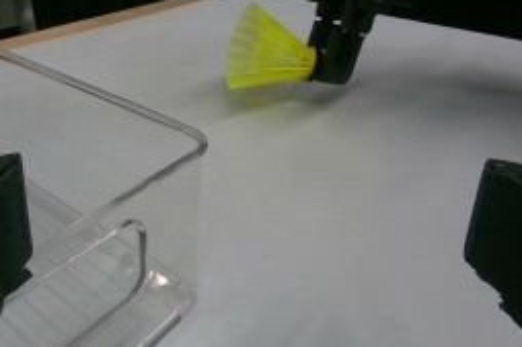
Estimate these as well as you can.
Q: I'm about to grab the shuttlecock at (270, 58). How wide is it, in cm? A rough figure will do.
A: ~6 cm
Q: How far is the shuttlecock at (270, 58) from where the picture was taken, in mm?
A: ~330 mm
